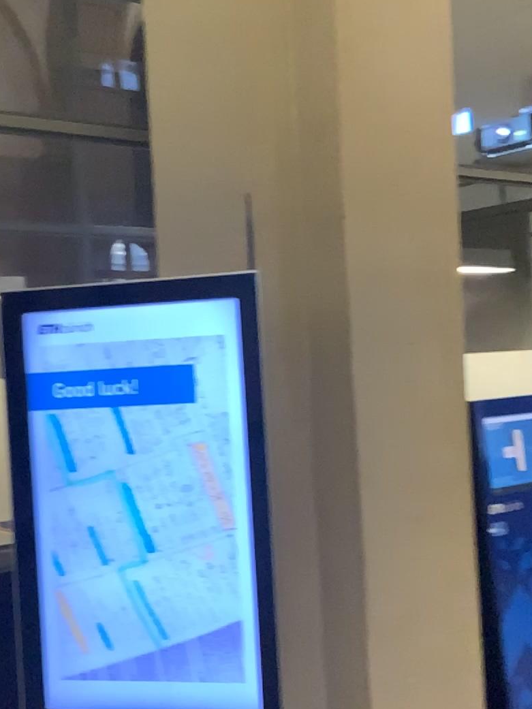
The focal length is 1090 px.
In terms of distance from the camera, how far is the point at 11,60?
420 cm

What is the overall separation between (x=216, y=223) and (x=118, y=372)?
2.46ft

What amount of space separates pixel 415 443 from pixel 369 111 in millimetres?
1038

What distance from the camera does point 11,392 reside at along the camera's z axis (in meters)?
3.09

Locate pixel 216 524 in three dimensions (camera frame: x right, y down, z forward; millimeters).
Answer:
(-132, 452, 2869)

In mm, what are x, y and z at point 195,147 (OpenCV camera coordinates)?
(-223, -657, 3481)

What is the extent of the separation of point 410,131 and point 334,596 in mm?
1468

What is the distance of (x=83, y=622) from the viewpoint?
2958 mm

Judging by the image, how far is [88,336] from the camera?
9.63ft

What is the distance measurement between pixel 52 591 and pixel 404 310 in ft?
4.57

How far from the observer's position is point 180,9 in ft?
11.4

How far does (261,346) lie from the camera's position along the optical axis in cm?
330

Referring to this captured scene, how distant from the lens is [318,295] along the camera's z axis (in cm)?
330

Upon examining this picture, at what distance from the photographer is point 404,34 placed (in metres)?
3.38

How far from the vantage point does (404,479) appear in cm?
343

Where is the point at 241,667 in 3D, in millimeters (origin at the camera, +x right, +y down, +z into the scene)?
(-64, 827, 2849)
